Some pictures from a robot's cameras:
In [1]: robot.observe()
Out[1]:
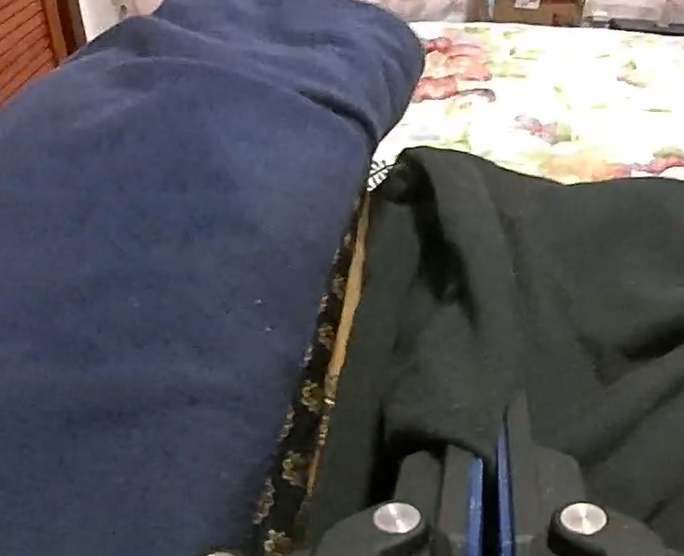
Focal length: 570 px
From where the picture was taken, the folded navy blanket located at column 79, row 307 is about 11 centimetres away.
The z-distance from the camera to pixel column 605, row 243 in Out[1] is 20 centimetres.
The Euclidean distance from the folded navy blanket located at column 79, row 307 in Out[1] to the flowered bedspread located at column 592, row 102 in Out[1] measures 100 centimetres.
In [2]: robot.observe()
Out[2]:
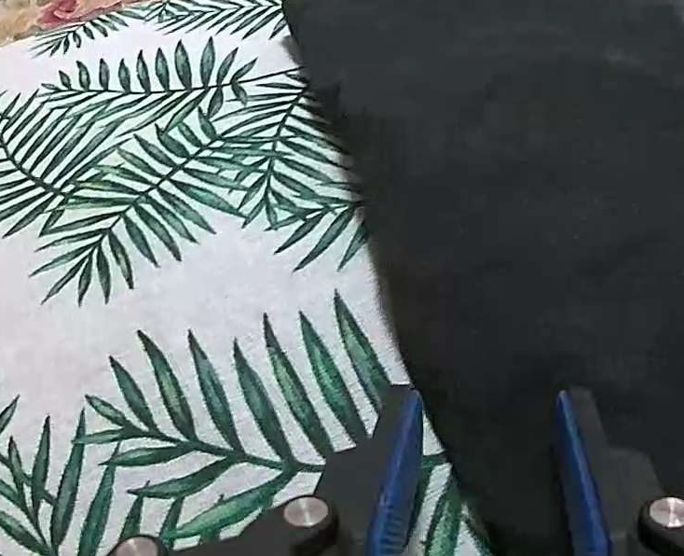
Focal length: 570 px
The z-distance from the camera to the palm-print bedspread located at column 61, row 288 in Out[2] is 18 centimetres.
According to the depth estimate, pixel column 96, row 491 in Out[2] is 14 centimetres from the camera.
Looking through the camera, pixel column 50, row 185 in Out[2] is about 22 centimetres away.
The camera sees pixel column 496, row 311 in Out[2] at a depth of 16 centimetres.
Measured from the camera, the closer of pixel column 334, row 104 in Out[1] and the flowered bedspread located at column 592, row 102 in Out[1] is pixel column 334, row 104 in Out[1].
